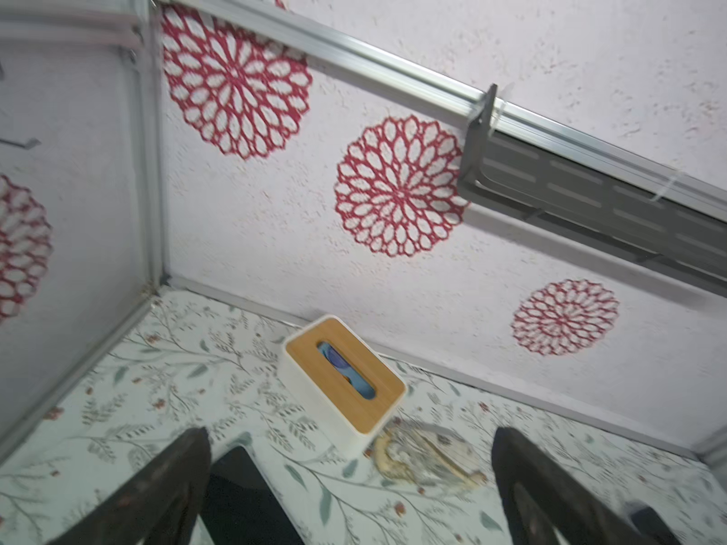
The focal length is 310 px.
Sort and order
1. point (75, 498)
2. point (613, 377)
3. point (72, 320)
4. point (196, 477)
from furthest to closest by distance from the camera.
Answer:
1. point (613, 377)
2. point (72, 320)
3. point (75, 498)
4. point (196, 477)

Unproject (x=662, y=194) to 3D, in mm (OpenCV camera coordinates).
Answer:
(380, -93, 398)

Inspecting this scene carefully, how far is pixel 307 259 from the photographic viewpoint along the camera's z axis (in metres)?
0.51

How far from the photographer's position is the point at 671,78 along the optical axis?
0.36 metres

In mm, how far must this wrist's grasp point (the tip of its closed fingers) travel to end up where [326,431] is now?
363

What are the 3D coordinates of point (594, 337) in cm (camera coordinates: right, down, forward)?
(42.5, 11.2, 57.6)

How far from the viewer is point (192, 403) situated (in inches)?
16.00

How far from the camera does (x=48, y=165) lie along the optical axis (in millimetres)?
341

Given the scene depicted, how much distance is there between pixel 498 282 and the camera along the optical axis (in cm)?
51.7

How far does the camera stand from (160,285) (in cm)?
55.0

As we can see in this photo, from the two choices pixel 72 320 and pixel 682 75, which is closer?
pixel 682 75

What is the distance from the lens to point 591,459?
54.3 centimetres

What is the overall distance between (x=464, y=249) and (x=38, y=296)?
1.918 feet

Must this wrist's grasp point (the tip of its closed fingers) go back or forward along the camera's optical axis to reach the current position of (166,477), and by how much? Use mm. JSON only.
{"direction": "back", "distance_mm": 20}

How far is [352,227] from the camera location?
479 millimetres

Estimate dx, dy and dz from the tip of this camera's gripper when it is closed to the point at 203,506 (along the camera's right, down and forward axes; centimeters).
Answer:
(-16.8, 18.4, 22.7)

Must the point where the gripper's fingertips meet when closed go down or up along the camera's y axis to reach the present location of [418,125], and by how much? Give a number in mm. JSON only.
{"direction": "up", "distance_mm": 228}

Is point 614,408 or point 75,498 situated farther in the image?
point 614,408

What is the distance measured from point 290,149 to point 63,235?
0.31 metres

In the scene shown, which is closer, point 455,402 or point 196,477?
point 196,477

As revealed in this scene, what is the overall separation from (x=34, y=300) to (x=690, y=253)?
2.653 ft

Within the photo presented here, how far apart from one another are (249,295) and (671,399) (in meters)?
0.87

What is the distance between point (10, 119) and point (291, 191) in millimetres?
291

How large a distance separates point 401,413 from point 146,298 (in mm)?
466

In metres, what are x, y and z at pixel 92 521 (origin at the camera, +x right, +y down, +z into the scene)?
(-0.056, 0.048, 0.062)

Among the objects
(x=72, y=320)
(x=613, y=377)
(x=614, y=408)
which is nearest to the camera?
(x=72, y=320)

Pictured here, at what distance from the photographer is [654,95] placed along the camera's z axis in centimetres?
37.0
